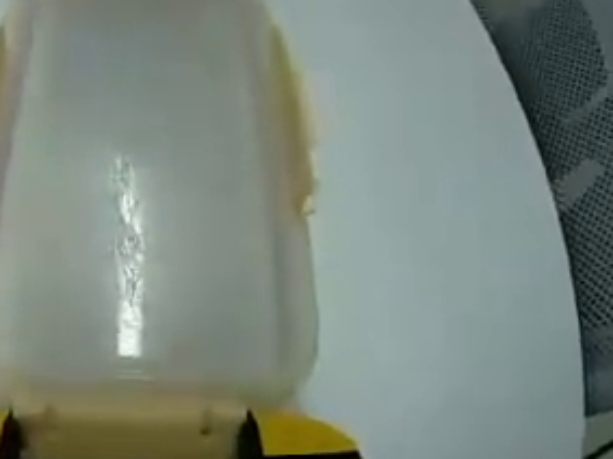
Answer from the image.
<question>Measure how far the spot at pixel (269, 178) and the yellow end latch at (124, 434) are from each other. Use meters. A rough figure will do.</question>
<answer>Close to 0.09 meters.</answer>
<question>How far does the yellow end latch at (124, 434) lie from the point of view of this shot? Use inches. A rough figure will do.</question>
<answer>It's about 4 inches away.</answer>
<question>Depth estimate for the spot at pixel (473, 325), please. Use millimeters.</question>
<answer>171 millimeters, roughly.</answer>
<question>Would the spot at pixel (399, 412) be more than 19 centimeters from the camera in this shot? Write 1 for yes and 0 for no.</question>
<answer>0</answer>
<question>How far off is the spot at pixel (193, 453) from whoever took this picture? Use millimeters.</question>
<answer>Roughly 113 millimeters from the viewpoint.</answer>
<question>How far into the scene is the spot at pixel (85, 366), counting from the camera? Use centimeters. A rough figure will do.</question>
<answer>About 11 centimeters.</answer>
